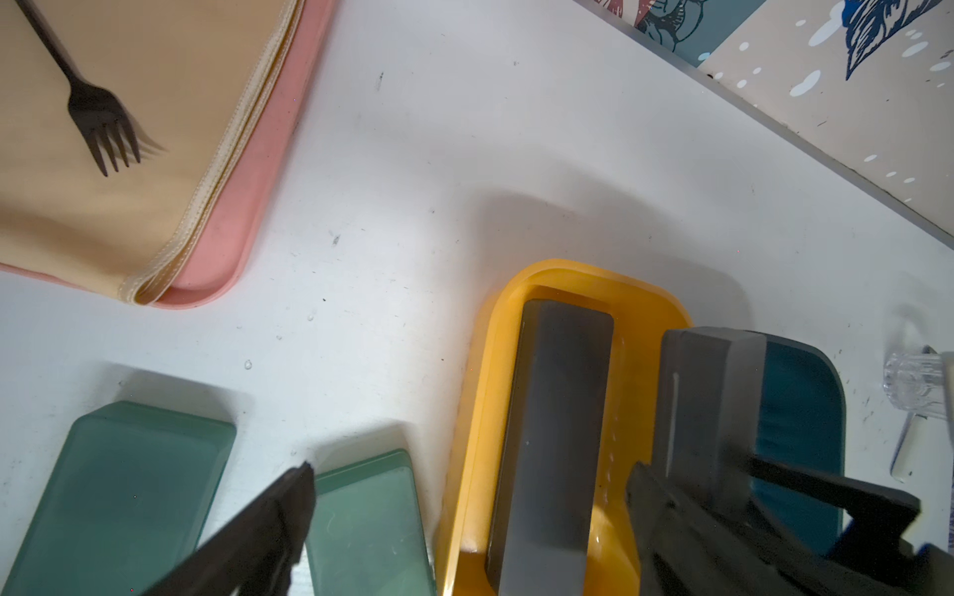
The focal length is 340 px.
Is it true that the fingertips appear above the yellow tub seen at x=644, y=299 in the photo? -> no
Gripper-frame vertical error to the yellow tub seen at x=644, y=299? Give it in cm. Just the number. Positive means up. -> -2.3
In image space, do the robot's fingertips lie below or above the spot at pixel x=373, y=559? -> above
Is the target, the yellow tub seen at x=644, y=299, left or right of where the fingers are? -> right
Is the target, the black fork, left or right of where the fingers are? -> left
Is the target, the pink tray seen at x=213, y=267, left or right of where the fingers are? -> left
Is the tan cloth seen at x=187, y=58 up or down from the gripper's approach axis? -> up
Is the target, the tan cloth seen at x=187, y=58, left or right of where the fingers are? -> left
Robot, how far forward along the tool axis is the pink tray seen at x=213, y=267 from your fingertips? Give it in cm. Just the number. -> 12.9
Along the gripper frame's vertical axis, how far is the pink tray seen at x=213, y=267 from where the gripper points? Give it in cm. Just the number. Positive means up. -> 0.6
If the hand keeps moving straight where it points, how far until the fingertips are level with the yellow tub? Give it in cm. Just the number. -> 14.6
